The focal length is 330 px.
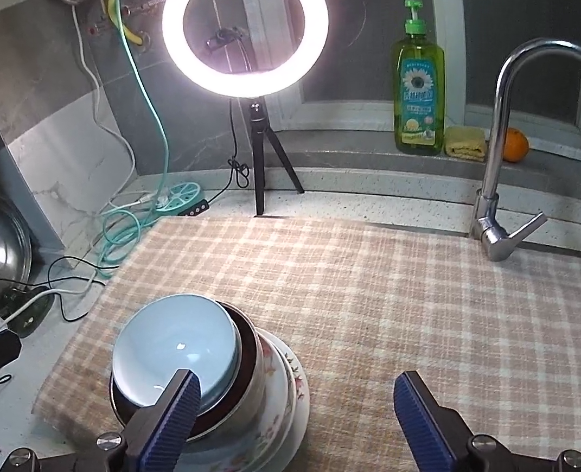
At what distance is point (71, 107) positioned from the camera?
1.991 ft

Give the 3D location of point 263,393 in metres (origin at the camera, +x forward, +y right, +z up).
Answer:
(0.279, -0.025, -0.142)

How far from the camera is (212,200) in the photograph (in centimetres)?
73.5

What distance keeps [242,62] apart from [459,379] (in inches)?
22.86

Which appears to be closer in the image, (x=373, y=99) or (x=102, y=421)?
(x=102, y=421)

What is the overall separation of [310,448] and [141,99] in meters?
0.76

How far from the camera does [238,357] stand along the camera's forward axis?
0.779 feet

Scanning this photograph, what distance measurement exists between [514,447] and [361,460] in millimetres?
158

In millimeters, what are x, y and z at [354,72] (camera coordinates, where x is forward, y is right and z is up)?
(644, 132, 353)

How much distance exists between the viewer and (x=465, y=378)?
29.4 cm

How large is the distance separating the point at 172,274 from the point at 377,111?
1.713 feet

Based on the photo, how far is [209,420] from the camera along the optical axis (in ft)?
0.68

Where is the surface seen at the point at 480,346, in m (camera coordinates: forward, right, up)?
(0.318, 0.215, -0.117)

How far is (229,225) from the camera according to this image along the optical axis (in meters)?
0.58

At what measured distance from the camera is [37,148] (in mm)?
538

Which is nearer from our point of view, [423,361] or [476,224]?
[423,361]

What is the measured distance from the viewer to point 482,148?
0.52 meters

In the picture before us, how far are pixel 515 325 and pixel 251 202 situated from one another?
21.32 inches

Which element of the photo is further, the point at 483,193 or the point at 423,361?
the point at 483,193

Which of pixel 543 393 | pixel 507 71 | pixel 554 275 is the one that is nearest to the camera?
pixel 543 393

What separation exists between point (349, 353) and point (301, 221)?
0.25 metres

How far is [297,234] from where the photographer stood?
0.53m

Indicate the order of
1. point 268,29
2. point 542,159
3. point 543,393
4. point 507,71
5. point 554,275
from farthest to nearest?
point 268,29 → point 542,159 → point 554,275 → point 507,71 → point 543,393
